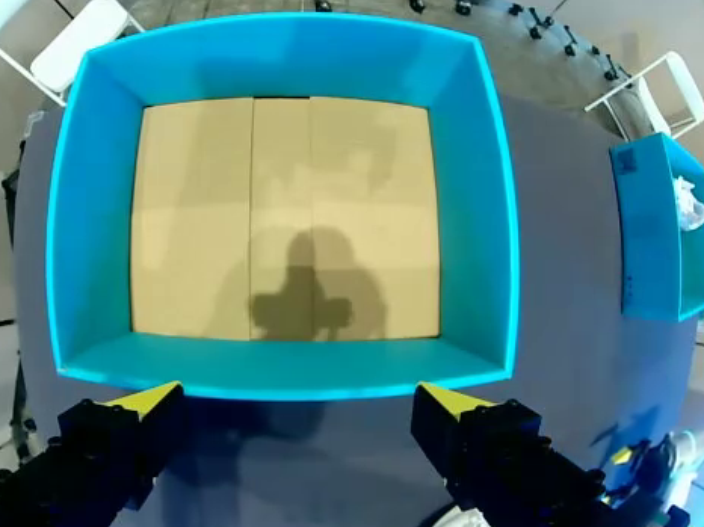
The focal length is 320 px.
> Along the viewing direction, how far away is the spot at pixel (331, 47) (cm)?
About 24.7 cm
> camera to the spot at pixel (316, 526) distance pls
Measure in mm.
About 336 mm
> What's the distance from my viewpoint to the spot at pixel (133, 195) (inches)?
About 11.9 in
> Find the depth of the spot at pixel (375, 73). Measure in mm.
About 292 mm
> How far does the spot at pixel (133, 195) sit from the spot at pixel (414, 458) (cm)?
About 48.0 cm
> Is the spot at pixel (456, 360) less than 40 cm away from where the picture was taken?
Yes
